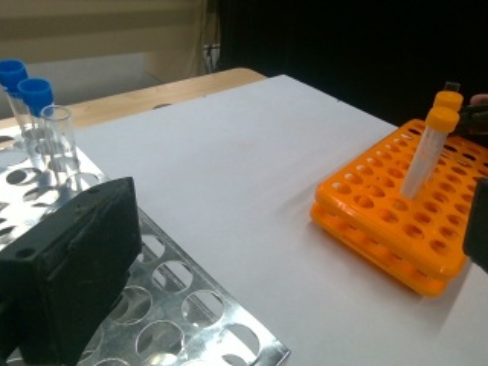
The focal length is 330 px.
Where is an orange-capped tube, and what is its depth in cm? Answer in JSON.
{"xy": [443, 118], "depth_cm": 23.9}
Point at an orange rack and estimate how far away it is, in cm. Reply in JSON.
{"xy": [404, 232], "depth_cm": 25.6}
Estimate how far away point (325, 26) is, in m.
1.23
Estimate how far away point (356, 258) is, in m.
0.29
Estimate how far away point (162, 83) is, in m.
2.13
